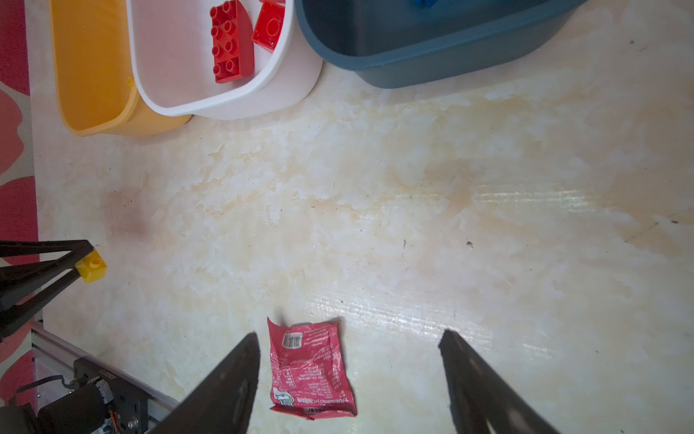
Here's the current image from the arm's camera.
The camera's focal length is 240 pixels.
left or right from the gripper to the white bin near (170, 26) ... left
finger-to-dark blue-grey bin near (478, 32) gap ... 13.5 centimetres
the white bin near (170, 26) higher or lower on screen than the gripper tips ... higher
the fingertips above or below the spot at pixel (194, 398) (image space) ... above
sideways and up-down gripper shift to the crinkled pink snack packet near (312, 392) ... 3.2 centimetres to the left, 14.4 centimetres down
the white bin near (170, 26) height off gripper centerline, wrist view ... 12.7 centimetres up
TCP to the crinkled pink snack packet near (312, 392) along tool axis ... 6.1 centimetres
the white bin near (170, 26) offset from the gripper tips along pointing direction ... 21.7 centimetres
